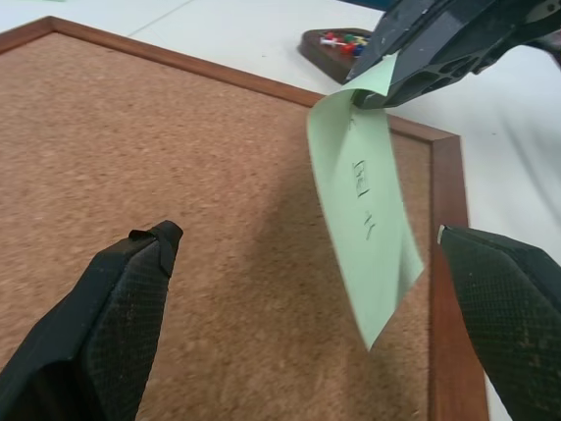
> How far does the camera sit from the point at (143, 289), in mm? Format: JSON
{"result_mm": 79}
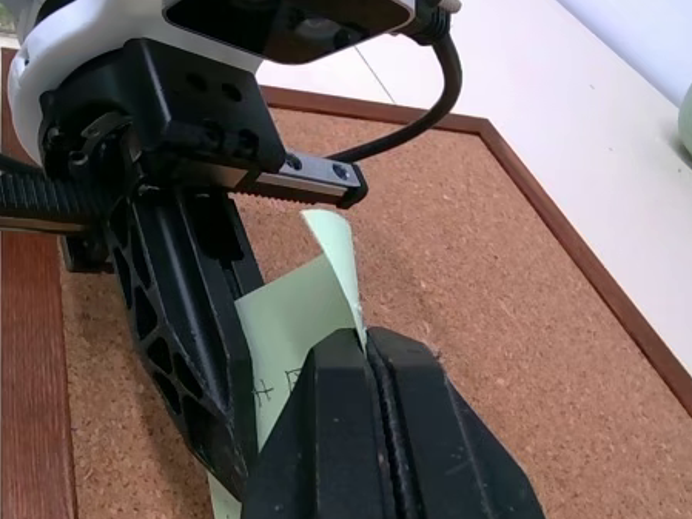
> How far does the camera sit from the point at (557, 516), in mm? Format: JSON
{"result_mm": 207}
